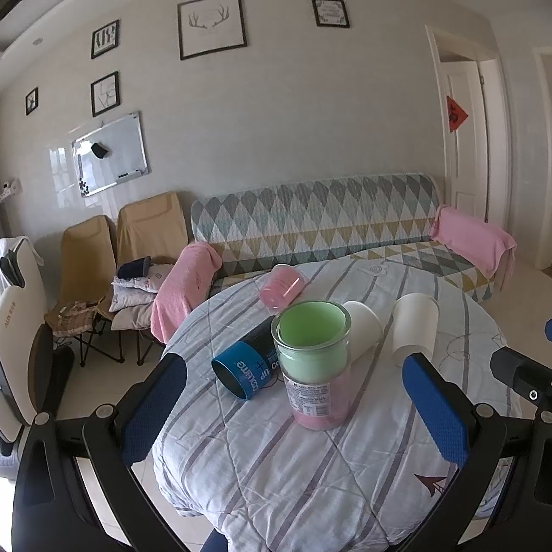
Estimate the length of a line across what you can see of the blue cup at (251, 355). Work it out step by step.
Actual size: about 6.1 cm
Endpoints: (240, 339), (269, 380)
Size in the image = sqrt((269 - 240)^2 + (380 - 339)^2) = 50 px
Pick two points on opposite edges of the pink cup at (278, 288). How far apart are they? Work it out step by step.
Actual size: about 8.7 cm
Endpoints: (264, 304), (297, 269)
Size in the image = sqrt((297 - 264)^2 + (304 - 269)^2) = 48 px
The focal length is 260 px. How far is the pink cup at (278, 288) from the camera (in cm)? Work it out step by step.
Distance = focal length * actual size / size in the image = 260 * 8.7 / 48 = 47.1 cm
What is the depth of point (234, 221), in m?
1.40
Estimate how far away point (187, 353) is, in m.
0.38
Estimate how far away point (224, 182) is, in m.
1.48
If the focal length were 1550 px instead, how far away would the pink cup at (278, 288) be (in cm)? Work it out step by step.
Distance = focal length * actual size / size in the image = 1550 * 8.7 / 48 = 280.9 cm
